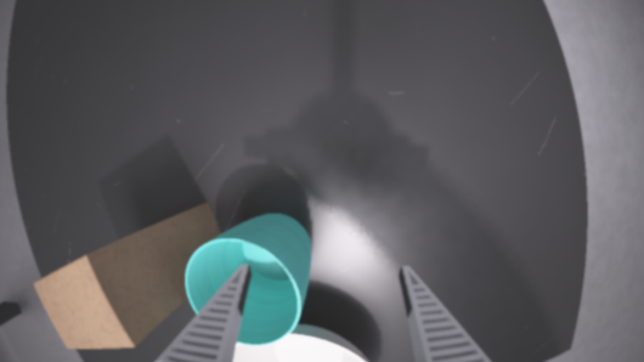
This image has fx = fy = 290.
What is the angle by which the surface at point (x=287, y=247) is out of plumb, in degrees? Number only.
2
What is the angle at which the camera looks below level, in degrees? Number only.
81
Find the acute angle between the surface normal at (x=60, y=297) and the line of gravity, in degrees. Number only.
0
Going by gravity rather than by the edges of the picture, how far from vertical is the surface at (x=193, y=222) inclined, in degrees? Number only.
0
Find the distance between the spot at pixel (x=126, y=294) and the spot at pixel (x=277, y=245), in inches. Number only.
4
